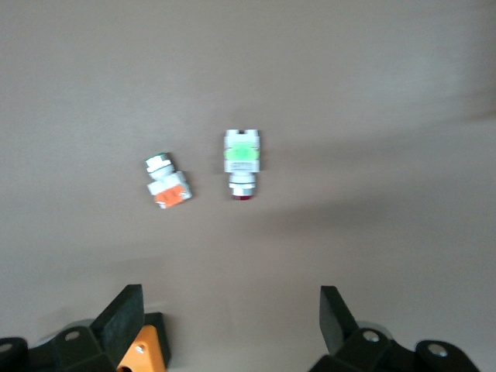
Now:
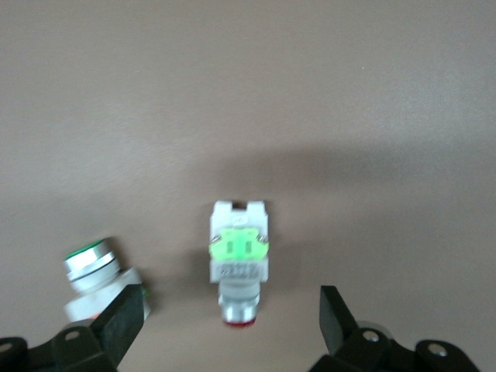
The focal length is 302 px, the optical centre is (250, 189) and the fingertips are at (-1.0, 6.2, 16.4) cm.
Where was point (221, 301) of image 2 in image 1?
[231, 184]
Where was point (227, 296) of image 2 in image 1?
[235, 181]
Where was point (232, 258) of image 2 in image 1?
[237, 159]
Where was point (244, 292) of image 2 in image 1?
[245, 179]
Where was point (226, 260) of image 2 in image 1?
[234, 160]
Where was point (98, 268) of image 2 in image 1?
[163, 166]
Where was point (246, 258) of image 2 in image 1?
[245, 159]
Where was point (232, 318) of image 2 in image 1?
[237, 194]
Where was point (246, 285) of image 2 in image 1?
[245, 175]
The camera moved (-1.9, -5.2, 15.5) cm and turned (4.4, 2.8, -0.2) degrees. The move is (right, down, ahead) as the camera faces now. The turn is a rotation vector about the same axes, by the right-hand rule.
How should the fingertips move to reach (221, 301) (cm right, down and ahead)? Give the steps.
Match in image 1: (231, 184)
Lens distortion: small
Without the rotation = (231, 184) rotated by (-4.4, -2.8, 0.2) degrees = (216, 207)
Parallax in y = 207 - 301 = -94 px
Pixels from centre = 207 - 189 = 18 px
Depth = (focal length * move down - pixels from centre * move ahead) / parallax = (302 * (-5.2) - 18 * 15.5) / (-94) = (-1570.4 - 279) / (-94) = -1849.4 / (-94) = 19.7 cm
Right of the camera = (x - centre x) * depth / focal length = (221 - 250) * 19.7 / 302 = -1.9 cm
Down from the camera = (y - centre y) * depth / focal length = (301 - 189) * 19.7 / 302 = 7.3 cm
From the fingertips = (right, down, depth) - fingertips = (-1.9, 7.3, 19.7) - (-1.0, 6.2, 16.4) = (-0.9, 1.1, 3.3) cm
Between the fingers? no
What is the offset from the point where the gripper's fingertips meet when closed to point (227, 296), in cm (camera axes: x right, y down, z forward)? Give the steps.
Match in image 1: (235, 181)
Lens distortion: small
Without the rotation = (235, 181) rotated by (-4.4, -2.8, 0.2) degrees = (220, 204)
Parallax in y = 204 - 296 = -92 px
Pixels from centre = 204 - 189 = 15 px
Depth = (focal length * move down - pixels from centre * move ahead) / parallax = (302 * (-5.2) - 15 * 15.5) / (-92) = (-1570.4 - 232.5) / (-92) = -1802.9 / (-92) = 19.6 cm
Right of the camera = (x - centre x) * depth / focal length = (227 - 250) * 19.6 / 302 = -1.5 cm
Down from the camera = (y - centre y) * depth / focal length = (296 - 189) * 19.6 / 302 = 6.9 cm
From the fingertips = (right, down, depth) - fingertips = (-1.5, 6.9, 19.6) - (-1.0, 6.2, 16.4) = (-0.5, 0.7, 3.2) cm
Between the fingers? no
